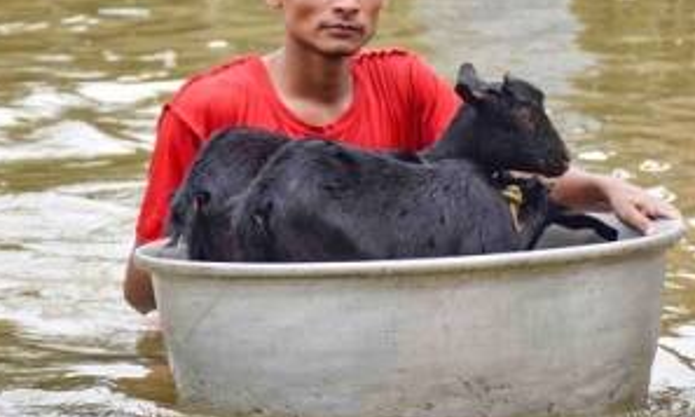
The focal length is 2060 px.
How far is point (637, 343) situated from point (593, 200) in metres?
0.37

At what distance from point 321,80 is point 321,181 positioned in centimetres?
48

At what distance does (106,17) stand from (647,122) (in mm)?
3910

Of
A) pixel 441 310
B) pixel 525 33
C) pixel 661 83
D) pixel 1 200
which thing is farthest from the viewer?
pixel 525 33

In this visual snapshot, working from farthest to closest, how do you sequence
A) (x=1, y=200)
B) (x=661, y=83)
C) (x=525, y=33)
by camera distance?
(x=525, y=33), (x=661, y=83), (x=1, y=200)

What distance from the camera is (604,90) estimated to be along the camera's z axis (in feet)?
25.2

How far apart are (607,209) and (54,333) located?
53.2 inches

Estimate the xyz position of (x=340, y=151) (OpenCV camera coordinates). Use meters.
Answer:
(-0.01, -0.10, 3.66)

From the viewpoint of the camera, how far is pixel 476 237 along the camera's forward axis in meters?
3.66

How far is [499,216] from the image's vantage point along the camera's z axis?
3706 millimetres

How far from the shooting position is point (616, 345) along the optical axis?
3689 millimetres

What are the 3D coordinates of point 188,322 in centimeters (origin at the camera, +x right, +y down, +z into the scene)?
(-29, 20, 371)

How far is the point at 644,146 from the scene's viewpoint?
6.59 m

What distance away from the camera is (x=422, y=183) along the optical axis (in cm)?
368

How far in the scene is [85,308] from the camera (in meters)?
4.90

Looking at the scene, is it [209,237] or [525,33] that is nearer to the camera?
[209,237]

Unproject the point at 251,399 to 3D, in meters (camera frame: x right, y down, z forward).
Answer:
(-0.17, 0.34, 3.73)

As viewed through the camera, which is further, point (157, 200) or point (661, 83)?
point (661, 83)

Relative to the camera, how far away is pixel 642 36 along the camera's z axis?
9.10m

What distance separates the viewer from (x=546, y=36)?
919 cm

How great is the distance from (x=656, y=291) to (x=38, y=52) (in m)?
5.60

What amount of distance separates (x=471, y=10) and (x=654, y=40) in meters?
1.39

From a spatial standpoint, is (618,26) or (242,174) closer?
(242,174)
